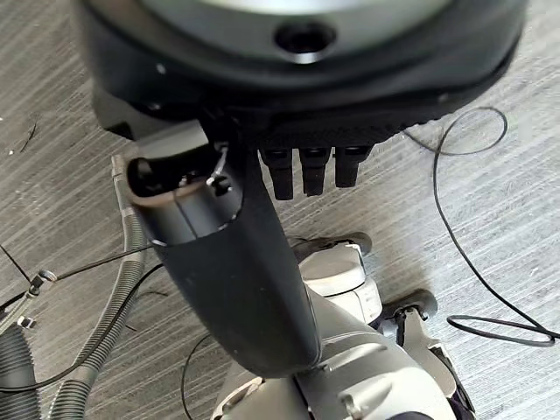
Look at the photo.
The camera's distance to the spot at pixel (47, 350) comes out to 79 cm.
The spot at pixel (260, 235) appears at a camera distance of 8 cm.
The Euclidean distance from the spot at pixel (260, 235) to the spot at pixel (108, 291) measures 84 cm.
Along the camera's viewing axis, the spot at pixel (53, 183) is 77 cm out.
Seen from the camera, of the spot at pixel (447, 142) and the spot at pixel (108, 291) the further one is the spot at pixel (108, 291).
